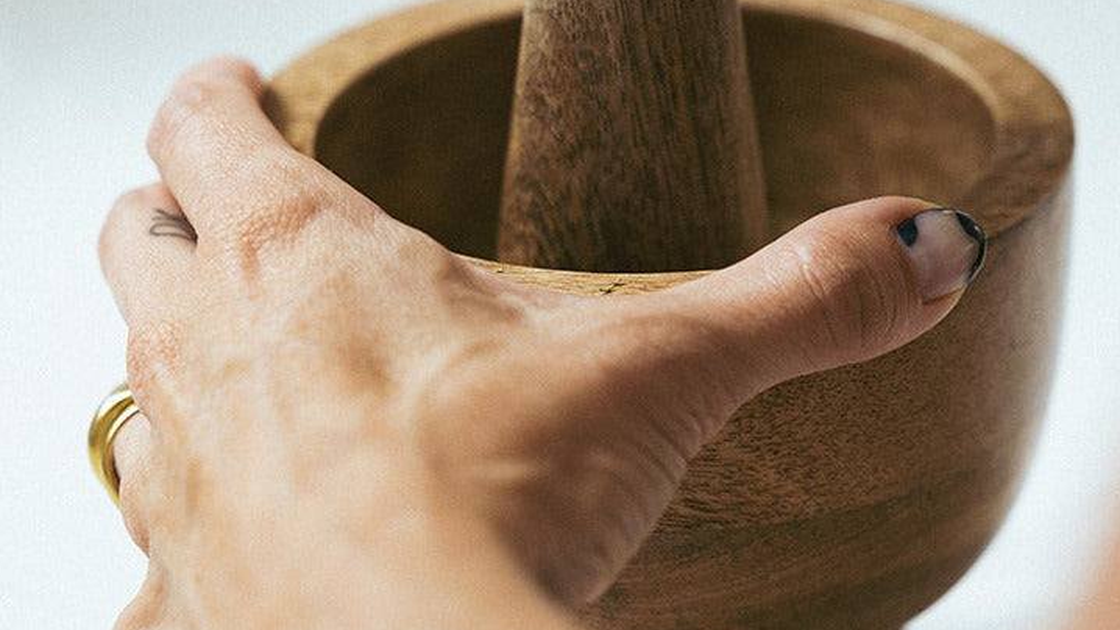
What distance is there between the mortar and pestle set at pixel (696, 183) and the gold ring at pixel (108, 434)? 110 mm
